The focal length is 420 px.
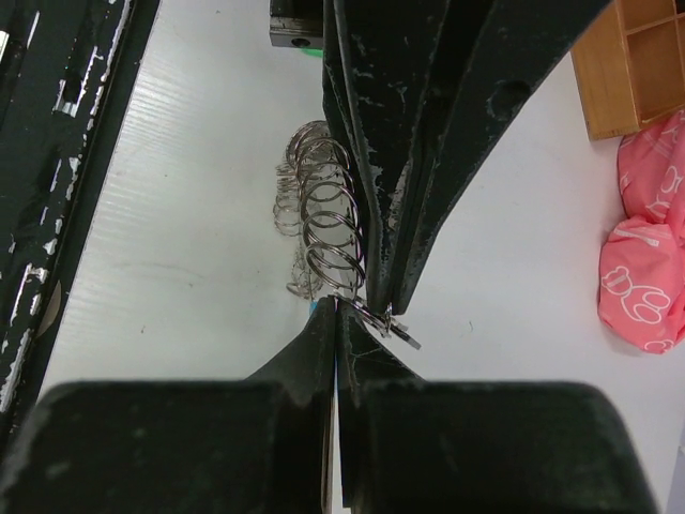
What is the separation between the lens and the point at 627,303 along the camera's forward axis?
1.376 feet

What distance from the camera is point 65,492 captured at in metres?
0.029

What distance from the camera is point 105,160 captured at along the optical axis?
9.74 inches

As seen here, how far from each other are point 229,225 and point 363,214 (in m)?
0.160

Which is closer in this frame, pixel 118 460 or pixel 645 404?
pixel 118 460

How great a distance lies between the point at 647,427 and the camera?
0.499 metres

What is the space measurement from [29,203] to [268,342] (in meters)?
0.165

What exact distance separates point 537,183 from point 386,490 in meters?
0.423

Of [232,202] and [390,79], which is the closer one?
[390,79]

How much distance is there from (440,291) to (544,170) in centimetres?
16.6

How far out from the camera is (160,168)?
260mm

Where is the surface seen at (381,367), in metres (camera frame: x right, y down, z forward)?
(0.008, 0.022, 0.085)

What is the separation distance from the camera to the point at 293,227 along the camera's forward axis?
0.979ft

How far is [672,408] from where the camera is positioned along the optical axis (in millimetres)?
520

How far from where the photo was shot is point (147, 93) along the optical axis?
0.255 meters

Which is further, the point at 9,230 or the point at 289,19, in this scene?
the point at 9,230

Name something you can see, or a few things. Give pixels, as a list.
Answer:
- keyring (324, 218)

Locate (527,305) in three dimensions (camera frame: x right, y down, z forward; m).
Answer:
(0.179, 0.046, 0.402)
